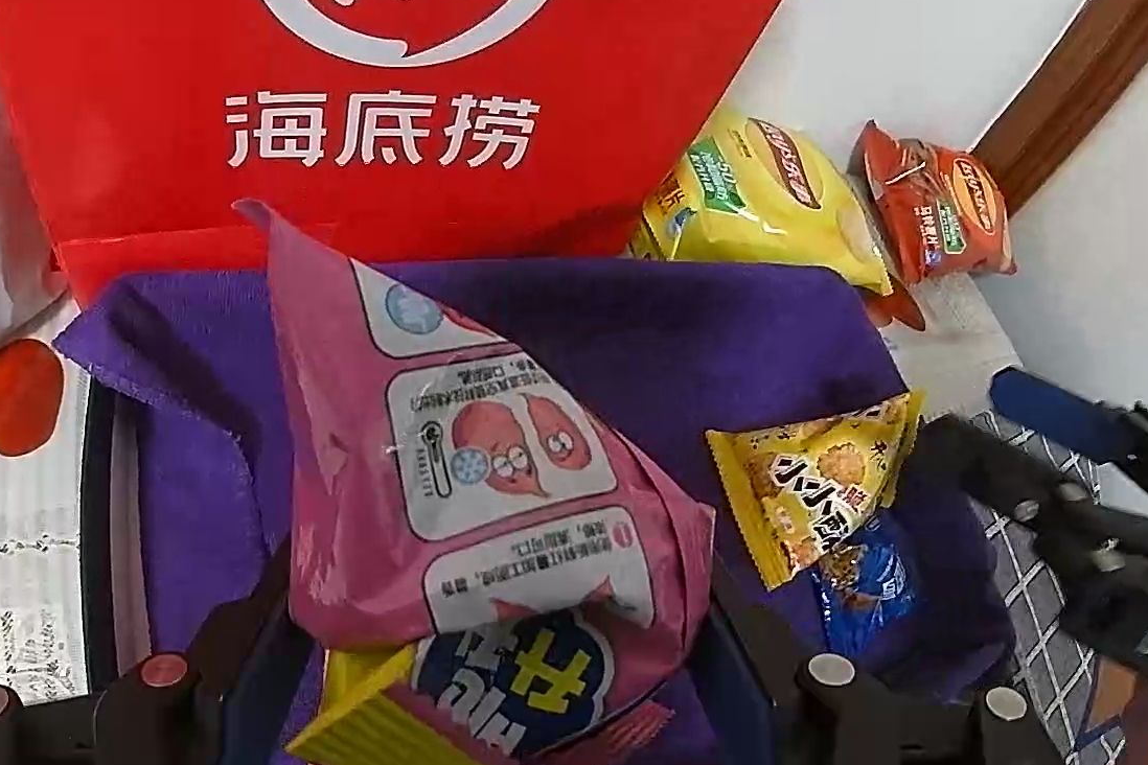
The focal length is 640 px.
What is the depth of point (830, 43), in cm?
32.2
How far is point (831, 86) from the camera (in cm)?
35.7
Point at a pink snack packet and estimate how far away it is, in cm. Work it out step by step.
Location: (457, 493)
Edges: (350, 648), (515, 344)
Span in pixels = √((515 - 350)² + (648 - 344)²) = 346 px
True span ≈ 4.8 cm
Depth = focal length · true span / span in pixels = 640 · 4.8 / 346 = 8.9 cm
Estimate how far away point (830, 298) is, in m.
0.289
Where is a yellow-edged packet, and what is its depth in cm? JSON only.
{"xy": [806, 484], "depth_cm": 21.6}
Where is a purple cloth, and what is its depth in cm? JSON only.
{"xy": [672, 352], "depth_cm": 27.0}
